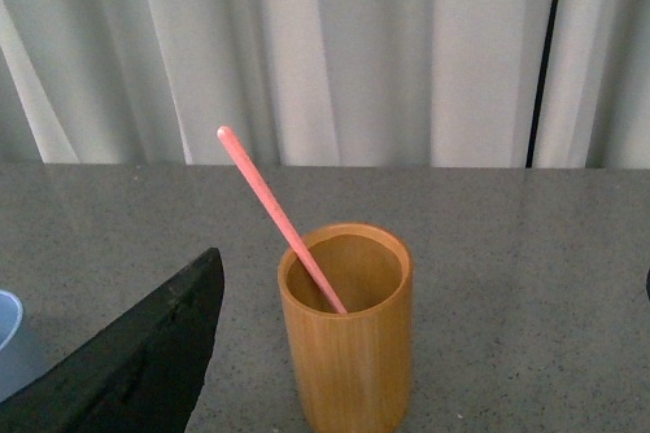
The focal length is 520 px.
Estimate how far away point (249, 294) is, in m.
0.46
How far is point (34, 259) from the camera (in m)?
0.51
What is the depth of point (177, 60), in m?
0.58
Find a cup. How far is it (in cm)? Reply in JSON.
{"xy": [352, 358], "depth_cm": 29.2}
